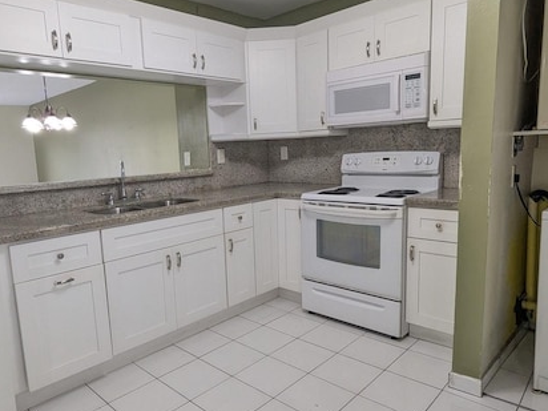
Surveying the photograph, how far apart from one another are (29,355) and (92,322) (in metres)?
0.33

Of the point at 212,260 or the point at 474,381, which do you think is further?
the point at 212,260

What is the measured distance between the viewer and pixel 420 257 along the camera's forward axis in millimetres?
2471

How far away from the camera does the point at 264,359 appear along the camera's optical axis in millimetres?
2343

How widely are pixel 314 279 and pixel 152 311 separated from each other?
117cm

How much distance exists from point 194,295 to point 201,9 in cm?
234

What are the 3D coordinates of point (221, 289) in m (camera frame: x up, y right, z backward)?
(-0.59, -0.38, -2.75)

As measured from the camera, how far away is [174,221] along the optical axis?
242 cm

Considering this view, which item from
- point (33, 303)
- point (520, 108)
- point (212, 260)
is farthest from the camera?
point (212, 260)

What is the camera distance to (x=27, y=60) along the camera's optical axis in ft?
6.65

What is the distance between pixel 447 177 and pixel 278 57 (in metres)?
1.56

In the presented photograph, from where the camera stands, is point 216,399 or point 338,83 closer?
point 216,399

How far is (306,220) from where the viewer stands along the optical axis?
2.85 meters

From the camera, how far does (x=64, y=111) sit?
2.44 metres

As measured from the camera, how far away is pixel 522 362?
2343 mm

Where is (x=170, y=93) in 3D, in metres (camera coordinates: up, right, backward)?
(0.90, -0.84, -3.10)

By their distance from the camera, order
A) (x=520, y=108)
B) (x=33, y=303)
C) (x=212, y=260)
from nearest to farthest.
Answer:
(x=33, y=303)
(x=520, y=108)
(x=212, y=260)

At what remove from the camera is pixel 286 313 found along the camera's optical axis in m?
3.01

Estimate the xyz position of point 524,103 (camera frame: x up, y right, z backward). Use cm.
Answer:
(55, 132, -226)

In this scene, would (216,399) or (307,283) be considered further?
(307,283)

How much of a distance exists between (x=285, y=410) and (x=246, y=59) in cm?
252

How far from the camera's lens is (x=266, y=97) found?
324 centimetres

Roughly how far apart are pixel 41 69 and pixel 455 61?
2506 millimetres
